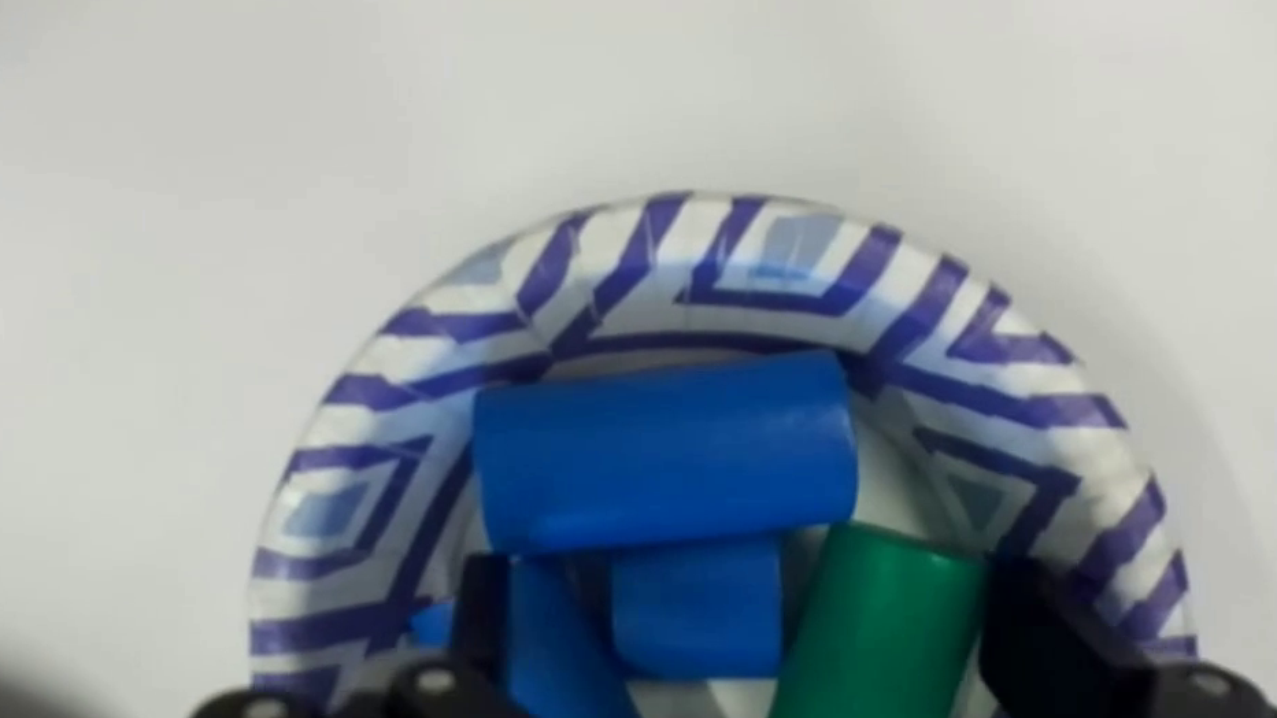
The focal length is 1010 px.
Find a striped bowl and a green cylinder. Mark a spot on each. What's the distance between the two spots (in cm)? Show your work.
Striped bowl: pixel (772, 266), depth ≈ 14.6 cm
Green cylinder: pixel (866, 677), depth ≈ 16.0 cm
Offset across the image ≈ 6.5 cm
Depth offset = 16.0 - 14.6 = 1.4 cm
Total distance = √(offset across the image² + depth offset²) = √(6.5² + 1.4²) = 6.6 cm
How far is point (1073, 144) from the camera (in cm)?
17.8
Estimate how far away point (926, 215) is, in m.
0.183
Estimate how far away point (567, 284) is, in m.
0.151
